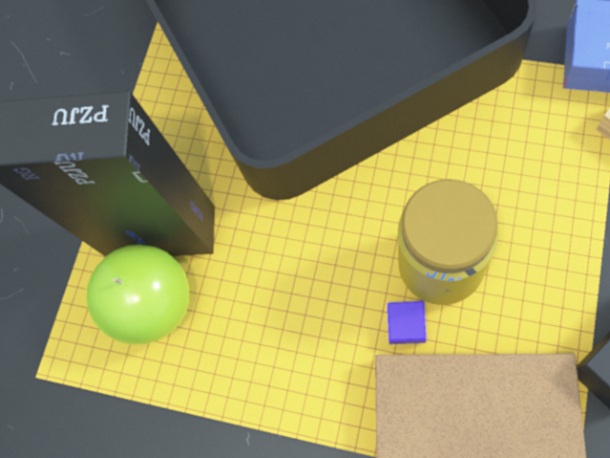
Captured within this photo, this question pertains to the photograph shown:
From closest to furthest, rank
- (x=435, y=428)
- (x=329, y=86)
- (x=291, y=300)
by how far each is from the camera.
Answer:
(x=435, y=428) < (x=291, y=300) < (x=329, y=86)

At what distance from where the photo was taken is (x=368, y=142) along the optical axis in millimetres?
519

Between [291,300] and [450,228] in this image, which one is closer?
[450,228]

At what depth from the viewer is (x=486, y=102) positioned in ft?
1.788

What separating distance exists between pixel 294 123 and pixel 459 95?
0.437 ft

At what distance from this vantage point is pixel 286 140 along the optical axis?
21.84 inches

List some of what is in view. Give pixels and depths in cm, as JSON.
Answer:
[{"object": "box", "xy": [97, 171], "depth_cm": 38.4}, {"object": "jar", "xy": [446, 241], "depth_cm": 41.3}]

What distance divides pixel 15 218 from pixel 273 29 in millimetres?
267

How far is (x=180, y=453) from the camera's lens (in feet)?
1.611

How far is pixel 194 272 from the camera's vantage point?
53.2 centimetres

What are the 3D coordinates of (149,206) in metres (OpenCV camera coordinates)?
(-0.098, -0.014, 0.435)

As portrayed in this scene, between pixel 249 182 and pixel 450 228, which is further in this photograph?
pixel 249 182

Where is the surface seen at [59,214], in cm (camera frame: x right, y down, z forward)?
(-15.8, -0.9, 44.7)

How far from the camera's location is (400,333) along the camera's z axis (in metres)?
0.479

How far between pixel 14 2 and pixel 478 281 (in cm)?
49.3

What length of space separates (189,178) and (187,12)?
20.2 cm

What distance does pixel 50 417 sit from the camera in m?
0.513

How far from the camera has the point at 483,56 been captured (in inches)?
19.26
